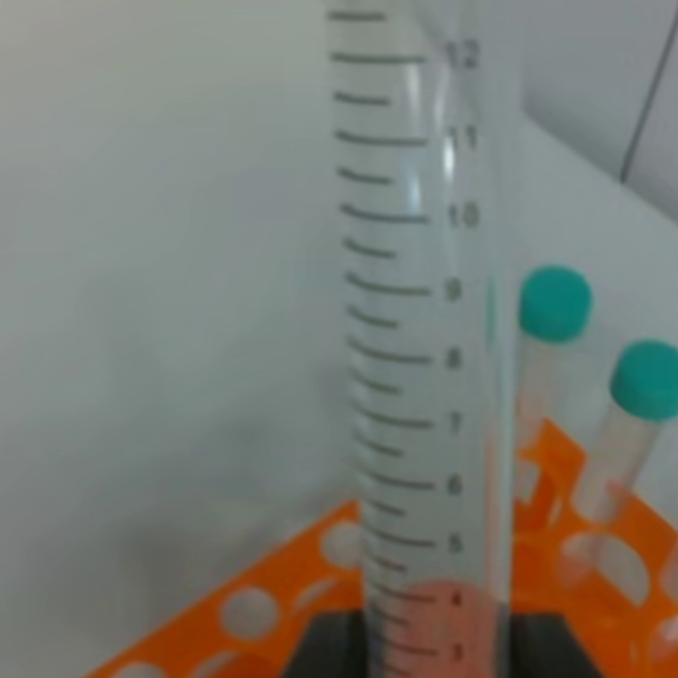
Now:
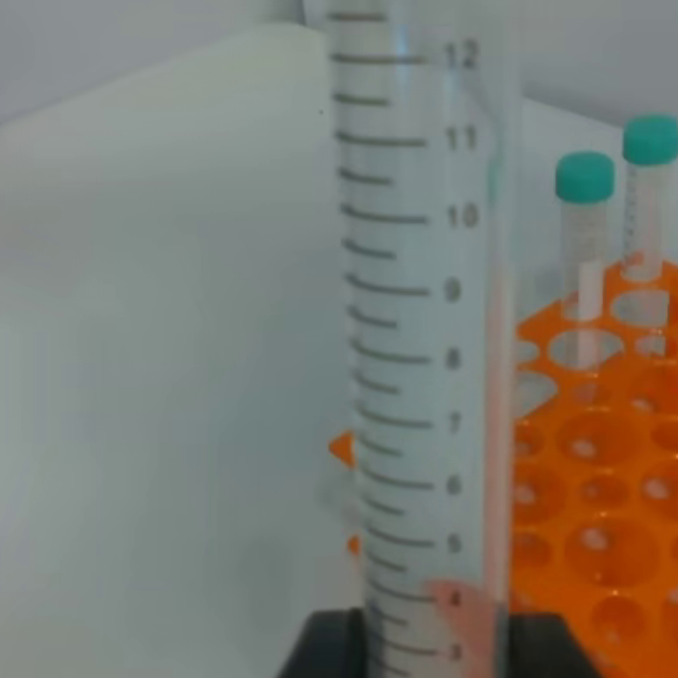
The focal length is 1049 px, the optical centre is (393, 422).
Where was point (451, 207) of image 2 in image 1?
moved
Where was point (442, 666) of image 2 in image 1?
moved
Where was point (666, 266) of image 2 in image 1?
[543, 426]
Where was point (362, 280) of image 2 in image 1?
moved
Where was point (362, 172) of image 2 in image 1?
moved
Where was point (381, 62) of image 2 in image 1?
moved
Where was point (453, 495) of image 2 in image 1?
moved
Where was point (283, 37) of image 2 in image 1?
out of view
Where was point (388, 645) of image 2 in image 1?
moved
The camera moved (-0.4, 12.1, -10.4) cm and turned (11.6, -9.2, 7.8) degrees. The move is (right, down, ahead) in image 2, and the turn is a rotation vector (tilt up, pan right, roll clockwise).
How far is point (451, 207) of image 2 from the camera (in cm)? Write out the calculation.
Same point in image 1: it moved, so can't triangulate
Depth ~ 9.2 cm
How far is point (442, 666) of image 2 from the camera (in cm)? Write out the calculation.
Same point in image 1: it moved, so can't triangulate
Depth ~ 11.0 cm
